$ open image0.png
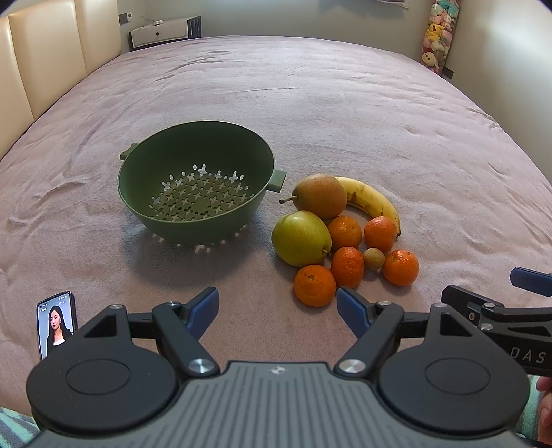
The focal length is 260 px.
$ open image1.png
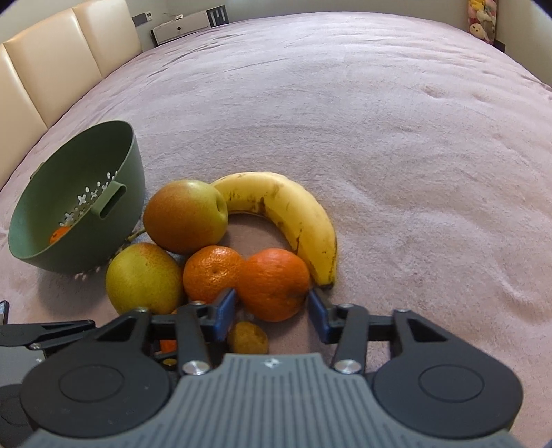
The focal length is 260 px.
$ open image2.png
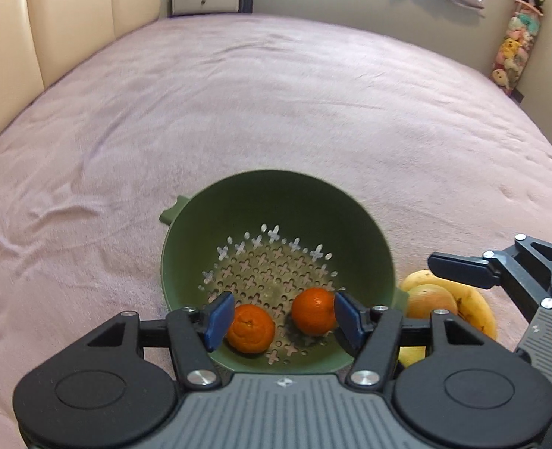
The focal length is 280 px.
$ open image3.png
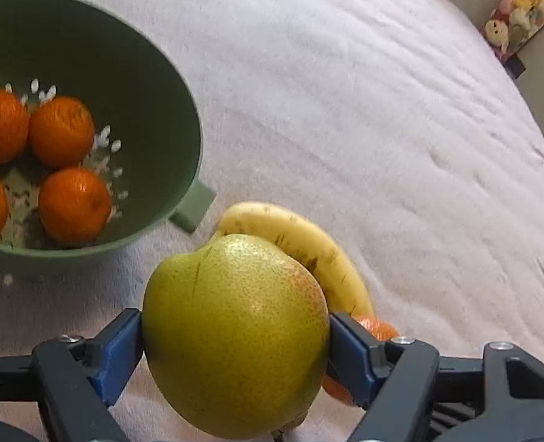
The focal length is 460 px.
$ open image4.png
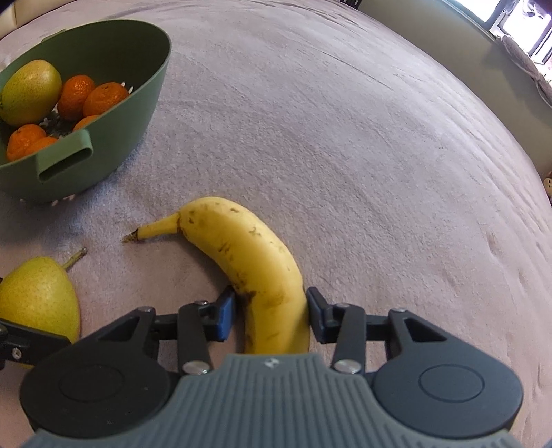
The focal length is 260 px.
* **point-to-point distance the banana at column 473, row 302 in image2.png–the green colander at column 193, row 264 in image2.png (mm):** 316
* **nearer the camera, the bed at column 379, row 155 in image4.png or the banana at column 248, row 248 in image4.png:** banana
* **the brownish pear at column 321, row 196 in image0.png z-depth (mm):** 305
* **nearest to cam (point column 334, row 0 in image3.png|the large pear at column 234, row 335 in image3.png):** large pear at column 234, row 335 in image3.png
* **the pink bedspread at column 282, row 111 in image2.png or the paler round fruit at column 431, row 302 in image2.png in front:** paler round fruit
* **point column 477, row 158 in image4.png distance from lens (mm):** 391
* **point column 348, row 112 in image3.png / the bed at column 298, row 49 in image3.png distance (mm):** 112
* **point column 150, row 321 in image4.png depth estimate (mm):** 82
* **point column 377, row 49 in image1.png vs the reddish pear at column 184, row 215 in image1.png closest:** reddish pear at column 184, row 215 in image1.png
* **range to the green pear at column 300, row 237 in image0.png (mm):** 277
